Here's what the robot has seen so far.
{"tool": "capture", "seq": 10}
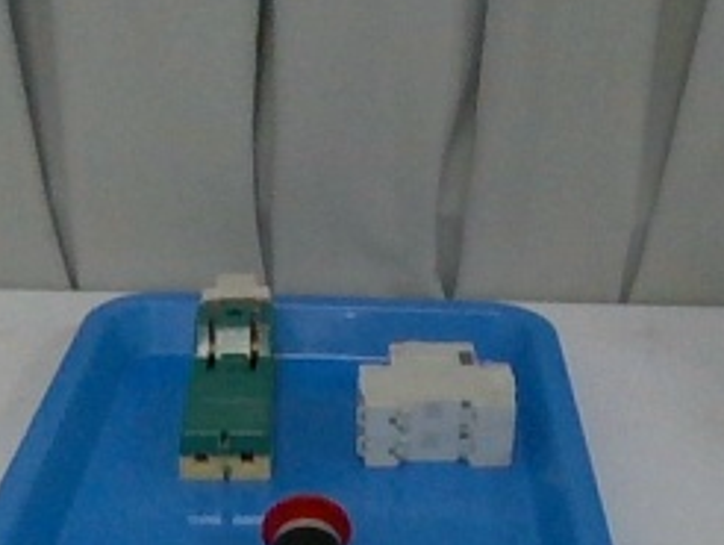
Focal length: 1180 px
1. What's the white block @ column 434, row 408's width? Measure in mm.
79 mm
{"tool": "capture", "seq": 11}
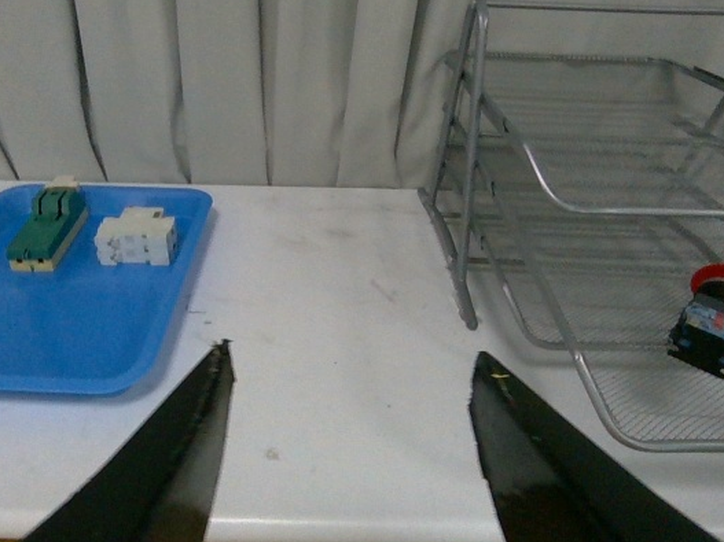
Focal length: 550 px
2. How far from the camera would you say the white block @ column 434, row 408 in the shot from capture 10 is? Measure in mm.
585 mm
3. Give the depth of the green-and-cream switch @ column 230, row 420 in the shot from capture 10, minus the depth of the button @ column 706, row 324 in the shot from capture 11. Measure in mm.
240 mm
